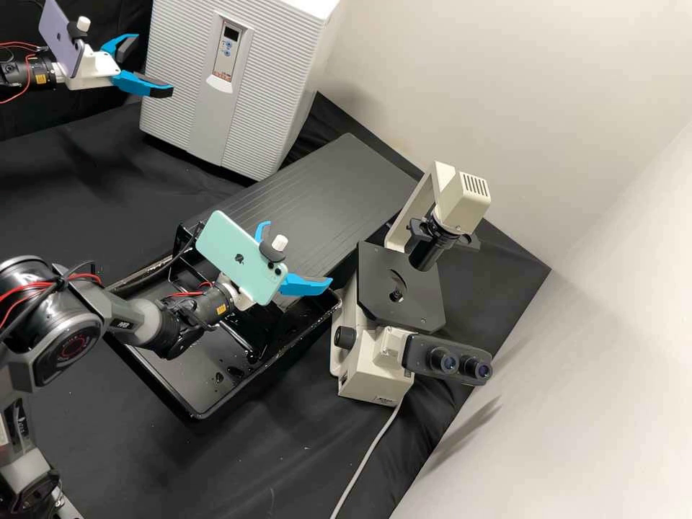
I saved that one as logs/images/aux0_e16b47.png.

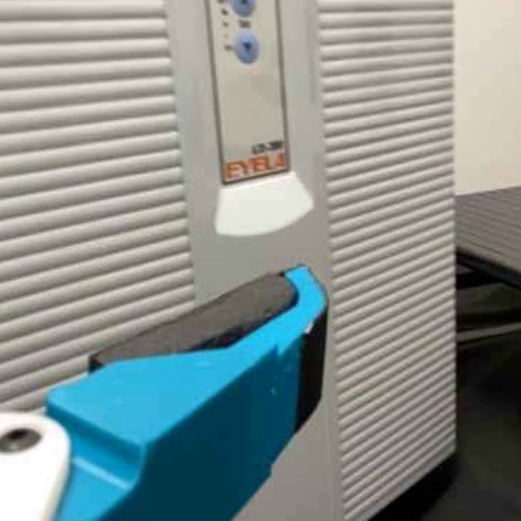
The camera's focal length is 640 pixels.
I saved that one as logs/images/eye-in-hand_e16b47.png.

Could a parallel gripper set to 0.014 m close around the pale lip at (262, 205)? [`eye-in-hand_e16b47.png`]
no

